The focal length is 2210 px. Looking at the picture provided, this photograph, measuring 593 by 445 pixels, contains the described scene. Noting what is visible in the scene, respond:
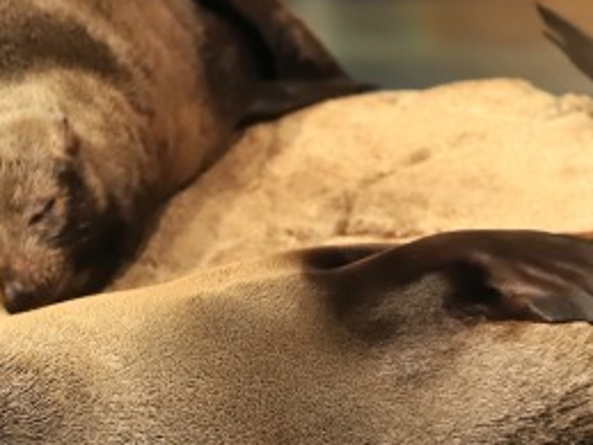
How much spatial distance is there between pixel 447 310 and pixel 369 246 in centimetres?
46

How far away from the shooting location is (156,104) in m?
5.22

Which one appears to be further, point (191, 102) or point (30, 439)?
point (191, 102)

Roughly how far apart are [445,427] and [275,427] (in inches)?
11.3

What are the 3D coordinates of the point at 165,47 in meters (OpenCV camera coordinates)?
(-0.32, -0.43, 5.37)

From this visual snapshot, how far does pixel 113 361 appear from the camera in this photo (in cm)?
382

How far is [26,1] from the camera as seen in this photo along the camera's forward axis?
205 inches

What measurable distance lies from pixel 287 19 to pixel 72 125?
961 millimetres

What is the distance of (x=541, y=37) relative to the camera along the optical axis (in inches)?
271

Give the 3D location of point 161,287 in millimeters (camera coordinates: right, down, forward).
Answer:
(-251, 121, 4121)

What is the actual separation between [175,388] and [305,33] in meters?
2.10

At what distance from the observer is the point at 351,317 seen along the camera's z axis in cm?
388

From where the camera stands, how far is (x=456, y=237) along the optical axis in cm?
402

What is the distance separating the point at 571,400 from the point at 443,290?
0.98ft

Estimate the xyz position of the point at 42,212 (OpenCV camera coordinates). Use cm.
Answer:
(-54, -2, 470)

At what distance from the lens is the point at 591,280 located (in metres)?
3.93

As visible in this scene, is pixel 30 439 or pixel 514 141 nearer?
pixel 30 439

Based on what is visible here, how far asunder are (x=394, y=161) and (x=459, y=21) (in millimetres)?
1887

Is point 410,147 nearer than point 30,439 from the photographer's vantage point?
No

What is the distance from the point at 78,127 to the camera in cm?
495

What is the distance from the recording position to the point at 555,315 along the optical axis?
3.83 m
